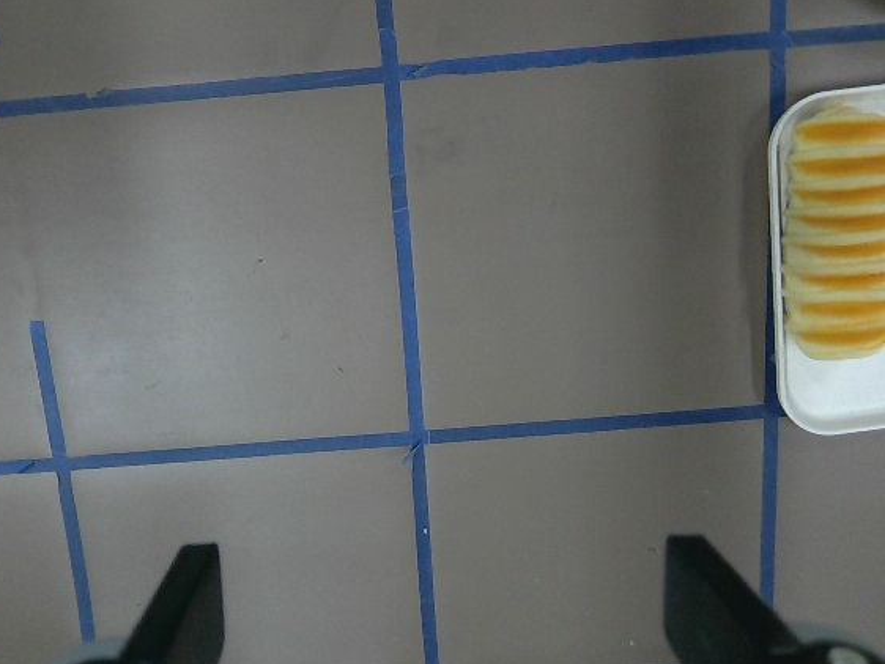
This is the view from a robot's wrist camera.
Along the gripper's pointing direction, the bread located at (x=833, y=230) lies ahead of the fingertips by 27.7 centimetres.
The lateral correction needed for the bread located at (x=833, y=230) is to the right.
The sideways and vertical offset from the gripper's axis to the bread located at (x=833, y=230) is 25.0 centimetres right and 6.4 centimetres up.
